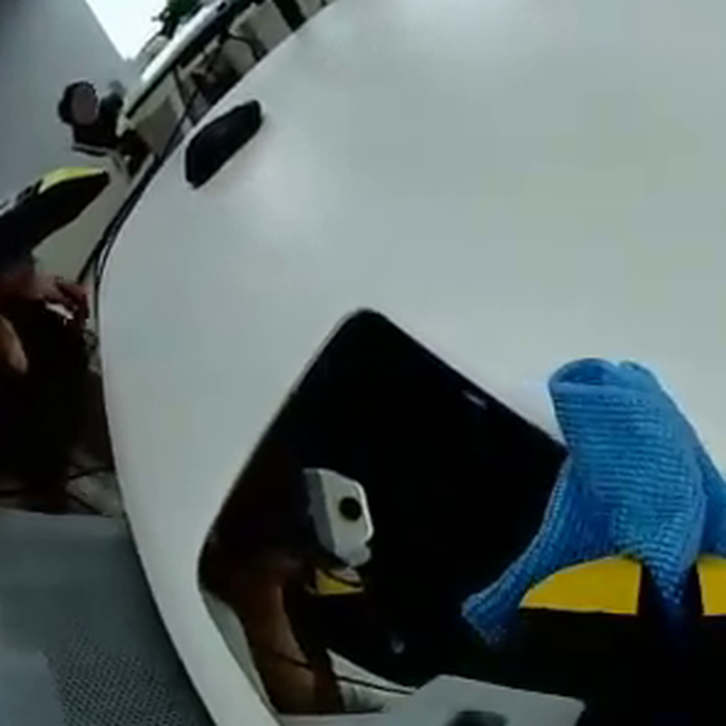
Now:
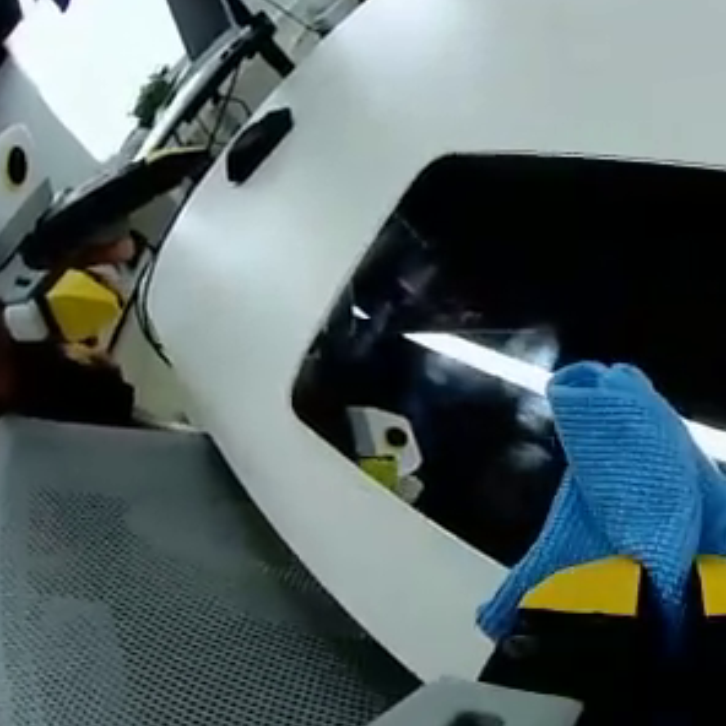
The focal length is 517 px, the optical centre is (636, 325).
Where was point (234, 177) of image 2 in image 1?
[192, 177]
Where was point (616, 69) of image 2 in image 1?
[623, 230]
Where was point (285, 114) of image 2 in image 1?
[254, 109]
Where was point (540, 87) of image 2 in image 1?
[517, 220]
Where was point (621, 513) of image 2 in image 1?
moved
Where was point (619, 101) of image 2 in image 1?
[612, 304]
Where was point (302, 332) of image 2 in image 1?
[212, 480]
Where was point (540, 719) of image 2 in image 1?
on the gripper
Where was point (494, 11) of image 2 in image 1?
[501, 40]
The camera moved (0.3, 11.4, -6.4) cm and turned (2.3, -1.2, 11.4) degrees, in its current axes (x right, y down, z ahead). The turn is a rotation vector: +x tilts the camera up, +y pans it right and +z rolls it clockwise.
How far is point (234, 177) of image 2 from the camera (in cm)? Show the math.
Match in image 1: (192, 177)
Lens distortion: too large to triangulate
Depth by eye ≈ 41.4 cm
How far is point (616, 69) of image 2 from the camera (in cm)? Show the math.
Match in image 1: (623, 230)
Lens distortion: too large to triangulate
Depth by eye ≈ 26.1 cm
